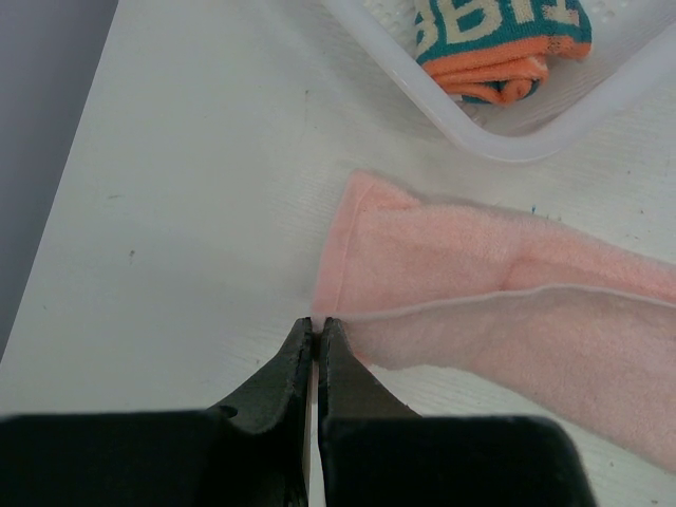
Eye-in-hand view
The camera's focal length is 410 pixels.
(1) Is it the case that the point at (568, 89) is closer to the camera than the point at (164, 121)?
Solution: Yes.
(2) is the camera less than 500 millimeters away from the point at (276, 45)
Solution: Yes.
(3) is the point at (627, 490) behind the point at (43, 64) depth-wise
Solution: No.
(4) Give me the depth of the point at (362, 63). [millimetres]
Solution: Roughly 304 millimeters.
